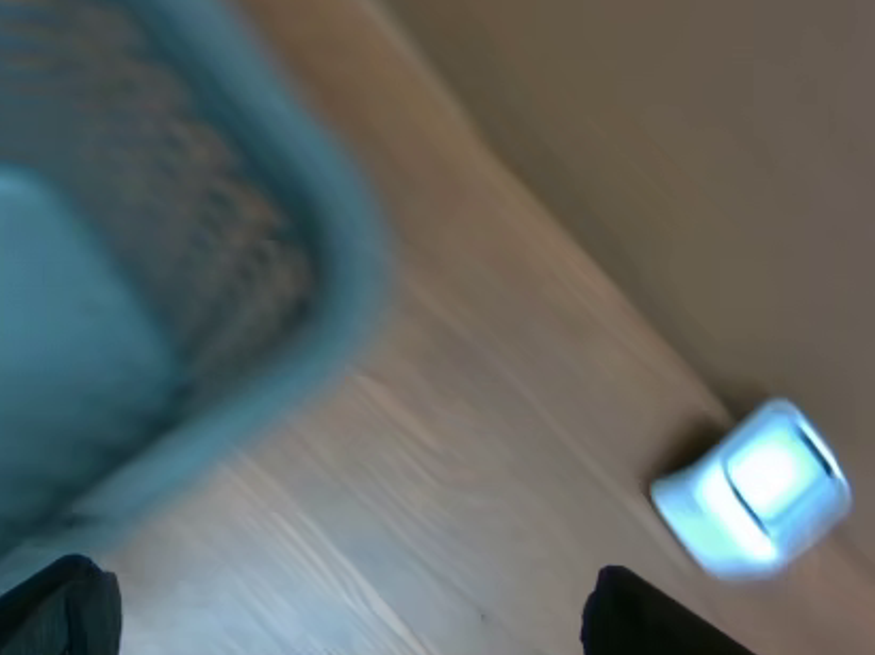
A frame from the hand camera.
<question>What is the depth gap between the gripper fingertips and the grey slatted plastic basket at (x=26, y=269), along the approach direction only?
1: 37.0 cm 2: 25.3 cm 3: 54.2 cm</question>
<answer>1</answer>
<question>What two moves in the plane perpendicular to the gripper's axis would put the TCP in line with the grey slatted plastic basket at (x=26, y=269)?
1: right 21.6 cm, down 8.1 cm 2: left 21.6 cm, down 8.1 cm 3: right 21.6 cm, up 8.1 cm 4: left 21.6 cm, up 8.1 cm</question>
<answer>2</answer>
